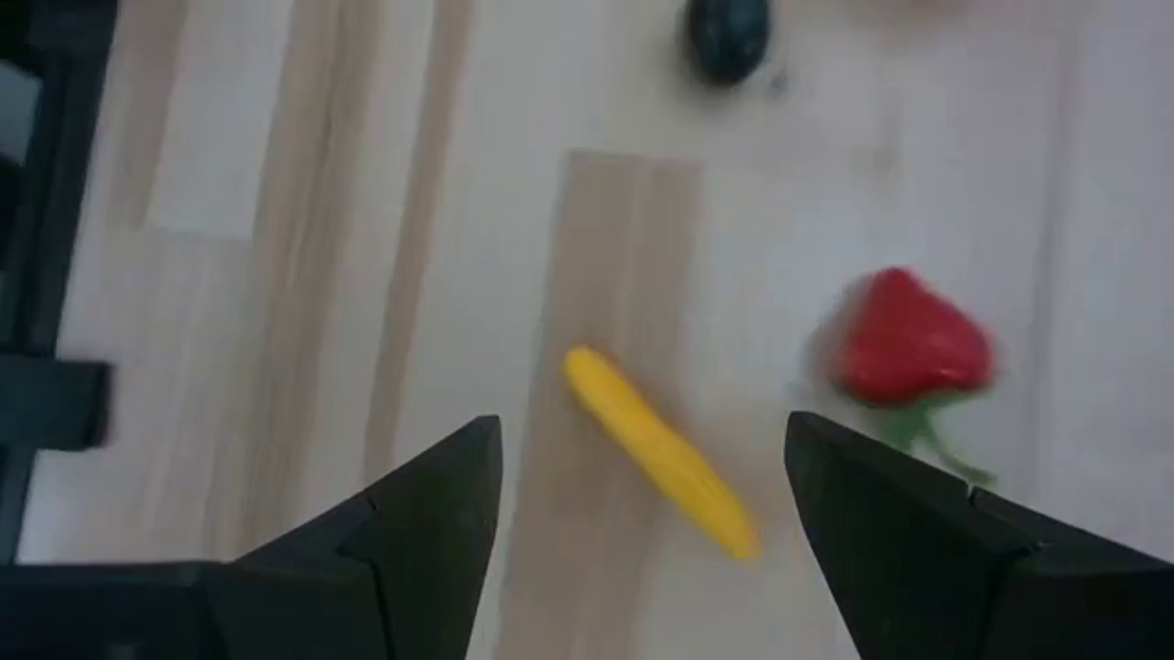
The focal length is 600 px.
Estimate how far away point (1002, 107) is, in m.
0.161
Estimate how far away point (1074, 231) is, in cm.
15.7
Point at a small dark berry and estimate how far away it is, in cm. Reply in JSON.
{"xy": [729, 37], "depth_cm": 14.8}
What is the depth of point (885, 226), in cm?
16.1
